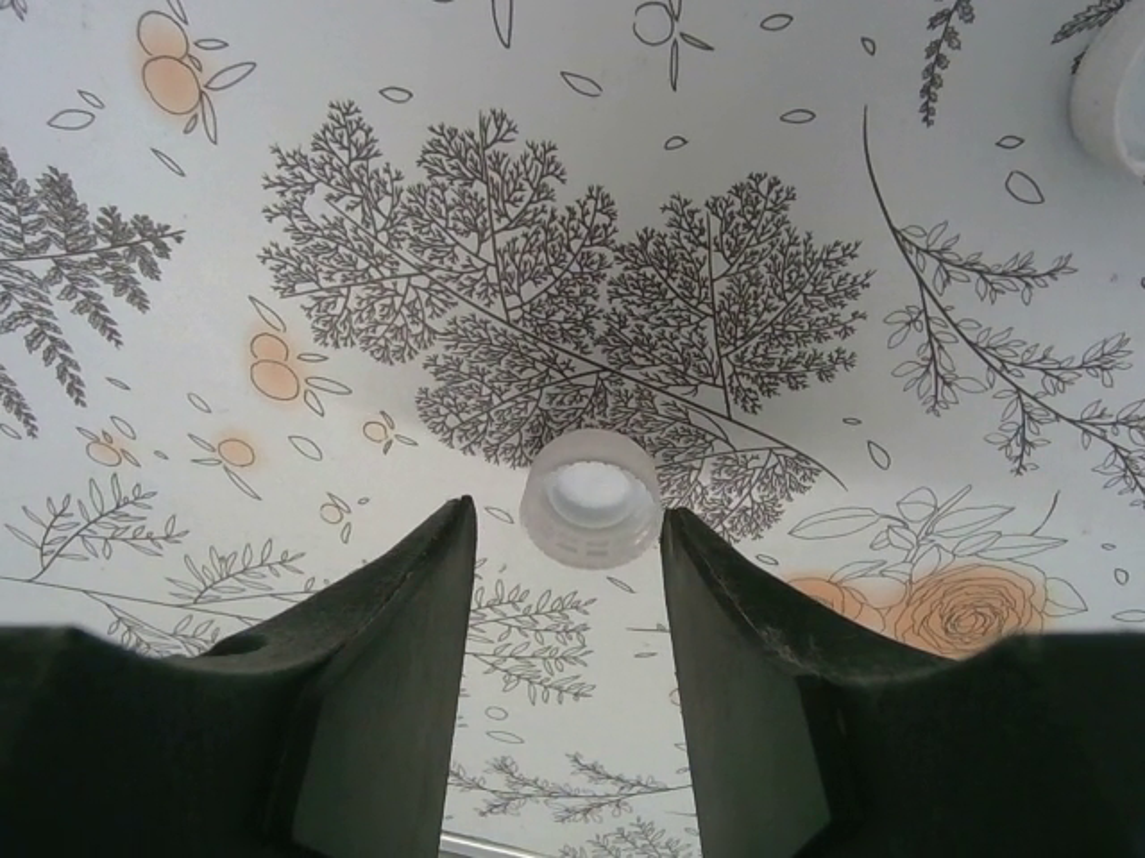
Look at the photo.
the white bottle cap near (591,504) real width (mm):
30
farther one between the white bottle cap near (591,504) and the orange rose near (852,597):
orange rose
